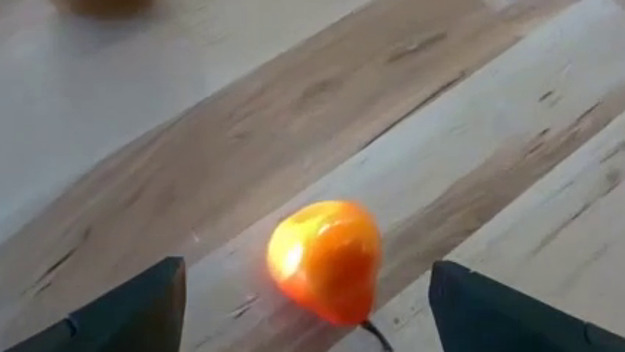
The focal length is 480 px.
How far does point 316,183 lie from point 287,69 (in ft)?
0.14

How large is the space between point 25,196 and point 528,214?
164 millimetres

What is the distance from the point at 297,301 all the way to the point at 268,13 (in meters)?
0.10

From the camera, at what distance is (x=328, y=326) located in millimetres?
144

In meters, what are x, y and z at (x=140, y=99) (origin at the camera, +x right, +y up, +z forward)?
(-0.056, 0.025, 0.152)

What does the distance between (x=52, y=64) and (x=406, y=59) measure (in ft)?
0.40

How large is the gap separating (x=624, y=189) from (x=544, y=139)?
3.4 cm

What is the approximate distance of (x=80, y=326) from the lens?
6.6 centimetres

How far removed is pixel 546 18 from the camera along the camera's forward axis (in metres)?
0.20

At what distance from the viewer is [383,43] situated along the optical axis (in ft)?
0.59

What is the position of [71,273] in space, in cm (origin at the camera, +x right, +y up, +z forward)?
(-7.1, -2.8, 13.1)

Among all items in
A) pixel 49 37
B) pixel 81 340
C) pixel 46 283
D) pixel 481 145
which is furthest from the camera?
pixel 481 145

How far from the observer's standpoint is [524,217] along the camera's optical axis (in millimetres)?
170

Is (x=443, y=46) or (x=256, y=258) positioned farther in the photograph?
(x=443, y=46)

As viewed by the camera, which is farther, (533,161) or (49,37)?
(533,161)

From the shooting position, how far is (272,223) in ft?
0.49

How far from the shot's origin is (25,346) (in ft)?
0.20

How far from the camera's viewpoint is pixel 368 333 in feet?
0.48

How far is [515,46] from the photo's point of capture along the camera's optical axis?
0.630 ft

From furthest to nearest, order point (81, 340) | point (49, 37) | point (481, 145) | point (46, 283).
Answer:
point (481, 145) > point (49, 37) > point (46, 283) > point (81, 340)

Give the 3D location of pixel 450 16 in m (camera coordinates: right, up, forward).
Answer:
(0.051, 0.060, 0.190)

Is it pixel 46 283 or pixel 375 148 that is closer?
pixel 46 283
